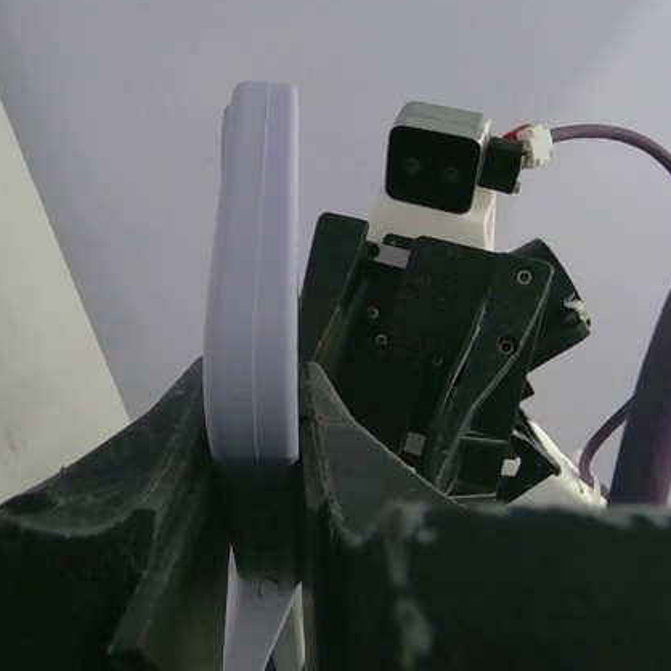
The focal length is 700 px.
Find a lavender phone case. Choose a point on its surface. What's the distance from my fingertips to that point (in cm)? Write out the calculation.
Where the fingertips would meet: at (263, 373), depth: about 14.9 cm
Lavender phone case: at (252, 254), depth: about 9.8 cm
Ahead = object depth - fingertip depth = 9.8 - 14.9 = -5.1 cm
Right of the fingertips: about 0.0 cm
Down from the fingertips: about -2.3 cm
Distance = sqrt(ahead^2 + right^2 + down^2) = sqrt((-5.1)^2 + 0.0^2 + (-2.3)^2) = 5.6 cm
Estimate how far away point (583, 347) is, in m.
0.839
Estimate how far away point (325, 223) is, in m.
0.310
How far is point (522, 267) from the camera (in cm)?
28.6
